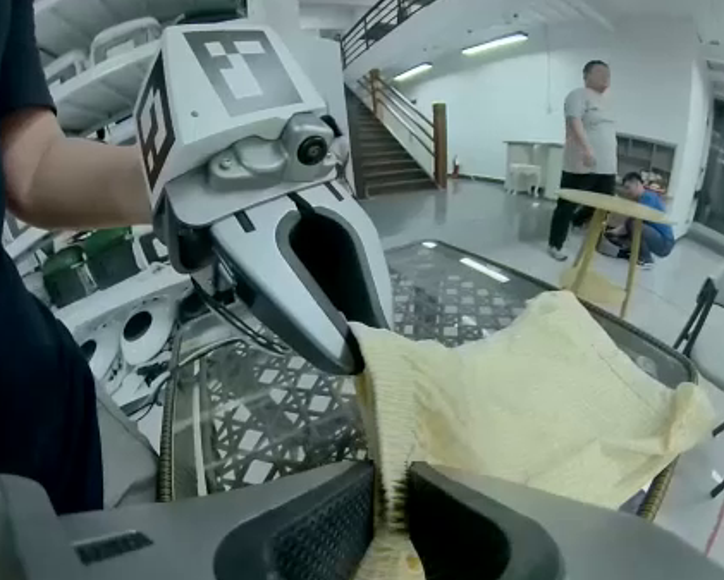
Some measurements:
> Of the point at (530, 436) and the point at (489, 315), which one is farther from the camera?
The point at (489, 315) is the more distant one.
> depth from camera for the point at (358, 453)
Approximately 21.6 centimeters.
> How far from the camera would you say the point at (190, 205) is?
I'd estimate 11.3 centimeters.
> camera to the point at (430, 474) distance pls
Close to 8.1 centimeters.
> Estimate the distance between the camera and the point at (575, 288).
Looks like 100.9 centimeters.
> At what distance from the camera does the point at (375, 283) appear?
Its depth is about 16.0 centimeters.
